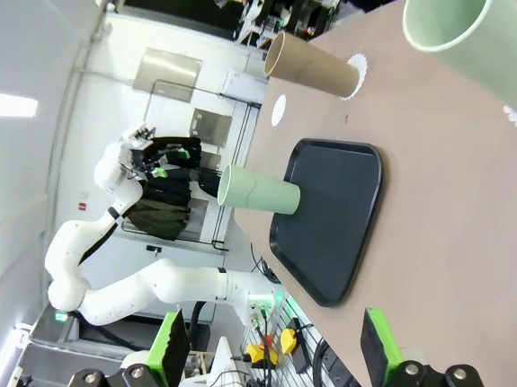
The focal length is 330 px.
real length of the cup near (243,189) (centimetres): 17.0
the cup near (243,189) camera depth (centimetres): 61.9
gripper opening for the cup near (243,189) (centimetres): 7.0
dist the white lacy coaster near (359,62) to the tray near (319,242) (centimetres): 34.7
